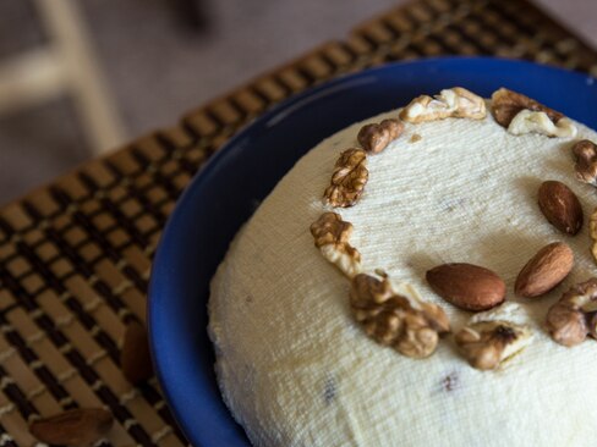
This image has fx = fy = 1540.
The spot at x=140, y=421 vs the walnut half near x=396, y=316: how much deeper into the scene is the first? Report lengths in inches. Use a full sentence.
Along the optical axis, the spot at x=140, y=421 lies beyond the walnut half near x=396, y=316 by 3.1 inches.
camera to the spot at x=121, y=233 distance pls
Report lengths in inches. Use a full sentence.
The distance between the camera and the spot at x=121, y=233 comes out to 21.0 inches.
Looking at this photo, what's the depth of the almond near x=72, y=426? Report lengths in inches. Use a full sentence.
The almond near x=72, y=426 has a depth from the camera of 18.3 inches.
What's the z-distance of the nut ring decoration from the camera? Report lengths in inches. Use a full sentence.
Along the camera's viewing axis, the nut ring decoration is 16.0 inches out.
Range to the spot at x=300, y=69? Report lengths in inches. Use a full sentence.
The z-distance from the camera to the spot at x=300, y=69 is 22.9 inches.
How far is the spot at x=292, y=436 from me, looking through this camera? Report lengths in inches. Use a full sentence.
From where the picture was taken, the spot at x=292, y=436 is about 16.2 inches away.
